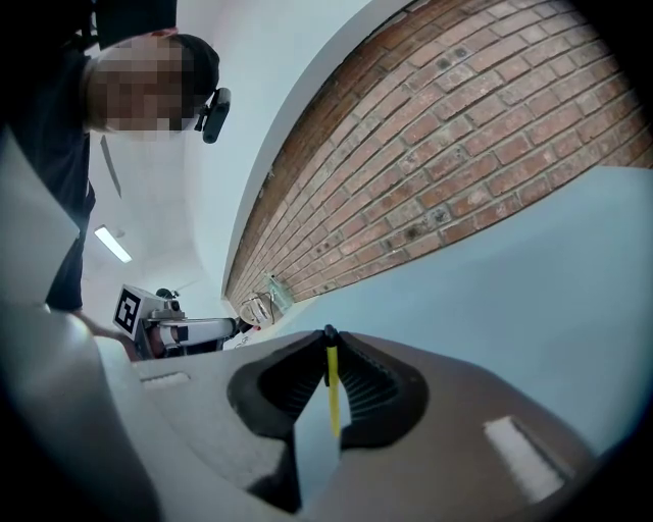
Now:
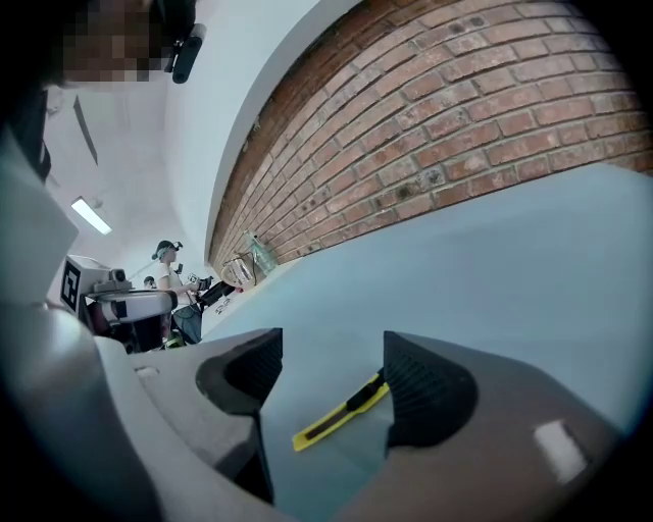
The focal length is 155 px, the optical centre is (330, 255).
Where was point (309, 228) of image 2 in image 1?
[324, 269]
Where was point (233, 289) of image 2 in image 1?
[250, 326]
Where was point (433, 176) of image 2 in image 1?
[438, 215]
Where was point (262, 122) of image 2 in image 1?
[276, 171]
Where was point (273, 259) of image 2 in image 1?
[290, 297]
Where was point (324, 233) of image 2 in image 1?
[339, 274]
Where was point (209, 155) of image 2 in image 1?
[228, 200]
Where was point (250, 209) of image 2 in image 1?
[267, 250]
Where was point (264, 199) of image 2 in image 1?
[280, 241]
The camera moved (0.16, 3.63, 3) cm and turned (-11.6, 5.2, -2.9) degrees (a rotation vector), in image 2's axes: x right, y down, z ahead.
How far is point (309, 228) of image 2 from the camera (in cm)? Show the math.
Match in image 1: (324, 269)
Lens distortion: small
Without the rotation = (324, 269) rotated by (11.6, -5.2, 2.9) degrees = (310, 237)
Shift in y = 237 − 228 = 9 px, too small to triangulate
Depth by eye ≈ 69.5 cm
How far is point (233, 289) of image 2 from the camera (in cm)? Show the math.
Match in image 1: (250, 326)
Lens distortion: too large to triangulate
Depth by eye ≈ 87.5 cm
